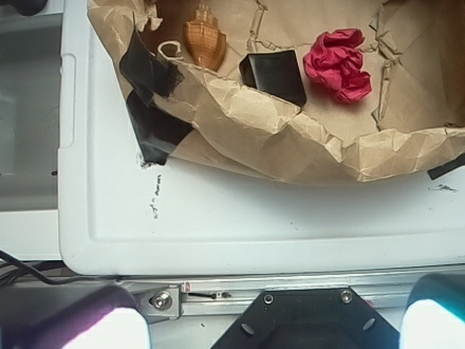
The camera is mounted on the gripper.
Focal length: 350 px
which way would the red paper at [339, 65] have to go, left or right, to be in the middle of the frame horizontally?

Left

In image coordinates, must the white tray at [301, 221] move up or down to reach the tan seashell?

Up

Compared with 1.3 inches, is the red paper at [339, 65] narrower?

No

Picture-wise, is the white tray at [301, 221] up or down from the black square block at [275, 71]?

Down

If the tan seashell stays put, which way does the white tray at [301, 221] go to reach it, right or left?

Left

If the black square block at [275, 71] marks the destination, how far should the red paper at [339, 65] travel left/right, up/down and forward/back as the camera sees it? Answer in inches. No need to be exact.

Left 2 inches / down 0 inches / forward 0 inches

